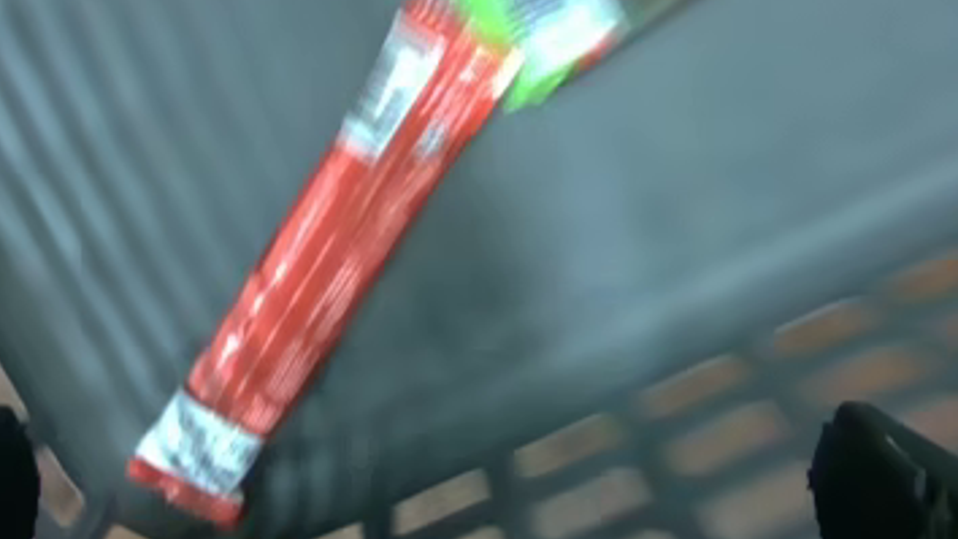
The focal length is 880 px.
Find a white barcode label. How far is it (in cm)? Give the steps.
Position in the image: (196, 442)
Opposite edges: (158, 422), (245, 472)
Apparent span = √((245 − 158)² + (472 − 422)²) = 100 px
Actual span ≈ 2.7 cm
Distance from the camera = focal length × actual span / apparent span = 880 × 2.7 / 100 = 23.8 cm
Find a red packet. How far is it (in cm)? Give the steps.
Position in the image: (442, 74)
Opposite edges: (171, 500), (467, 27)
Apparent span = √((467 − 171)² + (500 − 27)²) = 558 px
Actual span ≈ 15.3 cm
Distance from the camera = focal length × actual span / apparent span = 880 × 15.3 / 558 = 24.1 cm
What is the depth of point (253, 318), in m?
0.232
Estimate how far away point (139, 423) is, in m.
0.249
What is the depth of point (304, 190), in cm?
23.7
